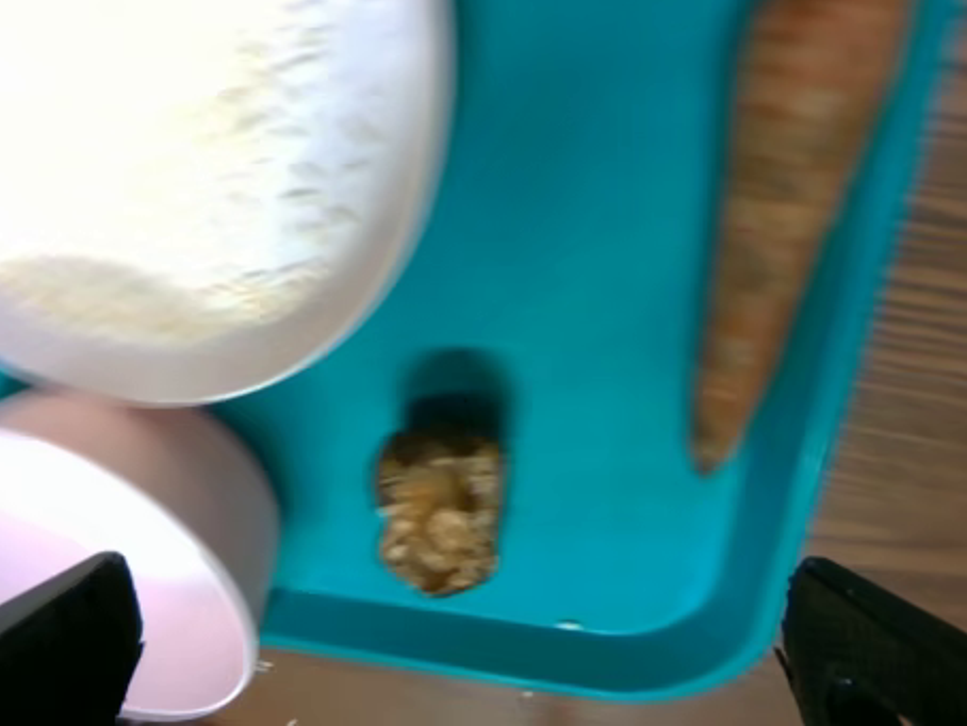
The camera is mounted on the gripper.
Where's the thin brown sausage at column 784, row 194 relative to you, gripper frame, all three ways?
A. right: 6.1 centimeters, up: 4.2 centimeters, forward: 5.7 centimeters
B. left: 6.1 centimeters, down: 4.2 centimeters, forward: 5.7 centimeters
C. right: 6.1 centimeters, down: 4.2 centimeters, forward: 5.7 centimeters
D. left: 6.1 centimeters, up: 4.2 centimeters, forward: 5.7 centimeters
A. right: 6.1 centimeters, up: 4.2 centimeters, forward: 5.7 centimeters
